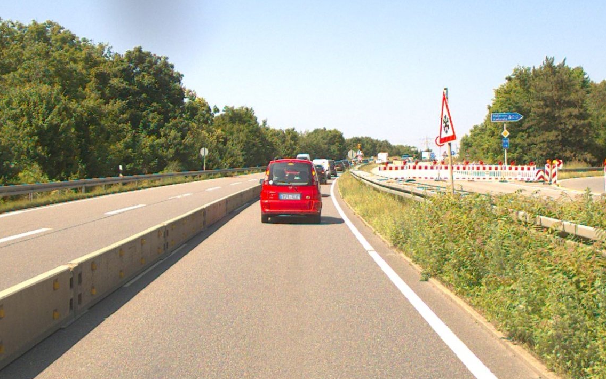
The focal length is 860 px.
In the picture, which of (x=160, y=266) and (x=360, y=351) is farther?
(x=160, y=266)

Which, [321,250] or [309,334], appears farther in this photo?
[321,250]

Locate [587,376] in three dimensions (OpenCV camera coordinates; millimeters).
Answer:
(1930, 1206, 5870)

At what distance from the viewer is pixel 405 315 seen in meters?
8.85

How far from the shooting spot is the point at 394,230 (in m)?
16.6

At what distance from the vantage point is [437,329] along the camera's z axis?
27.2ft

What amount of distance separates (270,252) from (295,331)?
7.33 meters

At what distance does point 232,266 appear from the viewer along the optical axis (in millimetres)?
13112

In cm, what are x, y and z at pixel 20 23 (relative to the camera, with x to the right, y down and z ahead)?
(-2171, -1213, 6596)

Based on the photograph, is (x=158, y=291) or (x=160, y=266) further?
(x=160, y=266)

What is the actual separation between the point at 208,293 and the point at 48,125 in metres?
37.7

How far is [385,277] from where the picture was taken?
39.2 ft

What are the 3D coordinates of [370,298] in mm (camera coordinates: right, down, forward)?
(782, 1210, 10035)

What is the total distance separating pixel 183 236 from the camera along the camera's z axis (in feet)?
53.9

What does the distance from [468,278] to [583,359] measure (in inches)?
160

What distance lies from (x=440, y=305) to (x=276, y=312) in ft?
6.07

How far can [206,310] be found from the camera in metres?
9.24

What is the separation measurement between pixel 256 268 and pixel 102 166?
154 ft

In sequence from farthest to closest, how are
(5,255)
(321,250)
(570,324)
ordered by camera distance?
(321,250) → (5,255) → (570,324)

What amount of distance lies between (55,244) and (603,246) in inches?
454

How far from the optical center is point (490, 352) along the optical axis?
7131 millimetres

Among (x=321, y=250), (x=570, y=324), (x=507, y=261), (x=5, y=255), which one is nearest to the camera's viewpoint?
(x=570, y=324)

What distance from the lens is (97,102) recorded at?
5912 centimetres
